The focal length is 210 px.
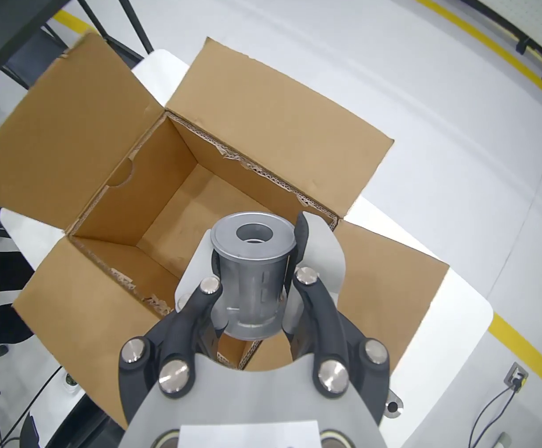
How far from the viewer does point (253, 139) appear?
28.6 centimetres

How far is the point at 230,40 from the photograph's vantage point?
122.0 centimetres

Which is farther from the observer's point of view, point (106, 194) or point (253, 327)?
point (106, 194)

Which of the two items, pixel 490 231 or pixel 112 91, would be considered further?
pixel 490 231

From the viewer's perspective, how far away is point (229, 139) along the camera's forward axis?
290mm

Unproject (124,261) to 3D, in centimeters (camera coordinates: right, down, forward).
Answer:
(-22.9, 6.0, 32.5)

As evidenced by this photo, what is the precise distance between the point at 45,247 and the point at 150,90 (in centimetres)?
42.5

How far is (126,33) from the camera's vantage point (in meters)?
1.226

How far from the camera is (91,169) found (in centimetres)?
27.3

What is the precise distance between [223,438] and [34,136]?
0.347 meters

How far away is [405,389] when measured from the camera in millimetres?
391

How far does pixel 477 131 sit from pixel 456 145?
0.619ft

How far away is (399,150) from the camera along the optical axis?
1153 millimetres

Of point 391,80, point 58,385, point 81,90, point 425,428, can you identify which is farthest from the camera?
point 391,80

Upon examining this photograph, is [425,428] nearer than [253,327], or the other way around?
[253,327]

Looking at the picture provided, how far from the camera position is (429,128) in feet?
3.866

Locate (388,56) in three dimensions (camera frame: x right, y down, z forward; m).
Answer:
(0.724, -1.020, 1.239)

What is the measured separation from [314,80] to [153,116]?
3.925ft

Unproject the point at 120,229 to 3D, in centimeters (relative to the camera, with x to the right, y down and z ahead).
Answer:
(-26.2, 1.2, 36.2)

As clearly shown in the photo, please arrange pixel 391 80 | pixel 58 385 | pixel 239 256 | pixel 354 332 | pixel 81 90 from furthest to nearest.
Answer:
pixel 391 80 → pixel 58 385 → pixel 81 90 → pixel 239 256 → pixel 354 332

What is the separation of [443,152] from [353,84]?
63.6cm

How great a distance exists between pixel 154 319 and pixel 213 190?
26.0cm

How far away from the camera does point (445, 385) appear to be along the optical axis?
39.0cm
